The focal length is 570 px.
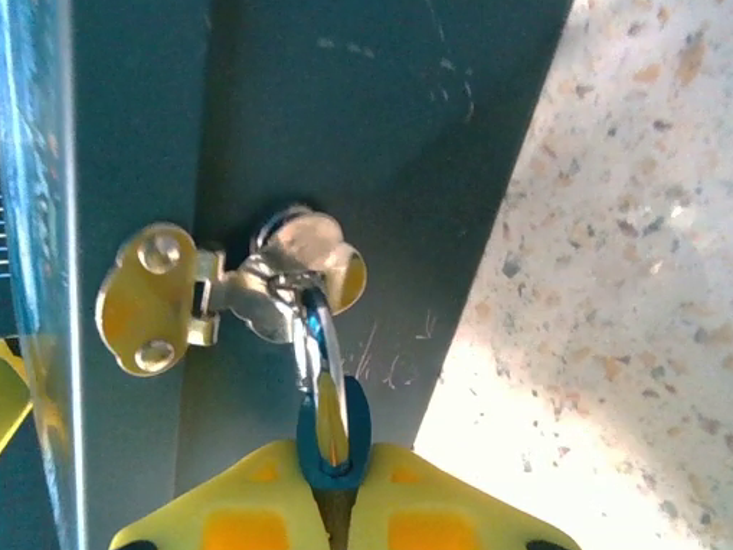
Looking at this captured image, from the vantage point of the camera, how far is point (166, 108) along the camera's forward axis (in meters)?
0.065

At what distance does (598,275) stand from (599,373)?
16mm

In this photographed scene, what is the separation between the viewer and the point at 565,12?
90mm

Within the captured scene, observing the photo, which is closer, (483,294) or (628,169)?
(628,169)

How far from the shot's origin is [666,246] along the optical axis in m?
0.083

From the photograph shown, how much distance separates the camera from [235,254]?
3.22 inches

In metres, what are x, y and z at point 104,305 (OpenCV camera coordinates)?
(-0.034, 0.004, 0.072)

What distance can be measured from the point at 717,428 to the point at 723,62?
49 millimetres

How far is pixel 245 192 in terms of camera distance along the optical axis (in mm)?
78

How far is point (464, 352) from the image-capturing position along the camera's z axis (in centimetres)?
11.8

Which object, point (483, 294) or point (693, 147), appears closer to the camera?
point (693, 147)

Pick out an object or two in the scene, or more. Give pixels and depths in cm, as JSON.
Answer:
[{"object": "padlock", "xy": [337, 425], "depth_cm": 8.0}, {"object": "box", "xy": [344, 91], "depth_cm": 7.8}]

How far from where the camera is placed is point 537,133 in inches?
3.84

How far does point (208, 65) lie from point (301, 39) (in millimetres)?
13

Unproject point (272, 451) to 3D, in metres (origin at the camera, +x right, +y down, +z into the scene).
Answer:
(-0.014, 0.027, 0.086)

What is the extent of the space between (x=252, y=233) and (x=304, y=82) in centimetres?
2.3

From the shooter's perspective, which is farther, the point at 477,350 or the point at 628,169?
the point at 477,350

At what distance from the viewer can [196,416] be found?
9.3cm
